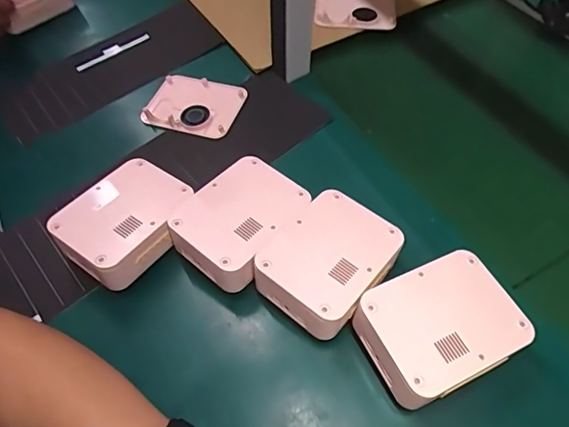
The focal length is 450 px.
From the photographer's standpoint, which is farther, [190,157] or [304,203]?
[190,157]

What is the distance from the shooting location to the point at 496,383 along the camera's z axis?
1.313 ft

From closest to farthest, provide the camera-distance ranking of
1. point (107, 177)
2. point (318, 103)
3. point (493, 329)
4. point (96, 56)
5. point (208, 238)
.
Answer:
point (493, 329) → point (208, 238) → point (107, 177) → point (318, 103) → point (96, 56)

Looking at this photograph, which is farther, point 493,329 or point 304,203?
point 304,203

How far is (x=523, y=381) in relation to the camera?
0.403 meters

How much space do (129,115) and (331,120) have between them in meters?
0.272

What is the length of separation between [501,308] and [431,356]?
0.268ft

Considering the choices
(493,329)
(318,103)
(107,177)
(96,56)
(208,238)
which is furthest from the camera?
(96,56)

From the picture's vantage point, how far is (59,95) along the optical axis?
728mm

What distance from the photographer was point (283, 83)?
2.016 feet

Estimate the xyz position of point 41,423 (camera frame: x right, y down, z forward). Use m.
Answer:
(-0.180, 0.155, 0.329)

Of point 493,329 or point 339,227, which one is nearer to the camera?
point 493,329

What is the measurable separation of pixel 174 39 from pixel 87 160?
243 millimetres

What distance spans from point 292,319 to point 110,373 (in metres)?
0.164

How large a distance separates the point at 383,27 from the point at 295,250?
1.423 ft

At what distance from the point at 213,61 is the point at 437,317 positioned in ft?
1.592

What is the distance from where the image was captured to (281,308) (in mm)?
425

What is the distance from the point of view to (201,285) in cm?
46.7

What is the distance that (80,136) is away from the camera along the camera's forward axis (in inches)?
25.48

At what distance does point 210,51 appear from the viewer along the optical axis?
0.659 meters

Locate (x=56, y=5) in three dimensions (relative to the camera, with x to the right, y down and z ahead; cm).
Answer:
(-37.6, -34.2, 73.5)

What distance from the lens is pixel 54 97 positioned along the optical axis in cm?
73.2

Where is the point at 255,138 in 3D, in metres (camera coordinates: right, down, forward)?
(-0.038, -0.098, 0.579)
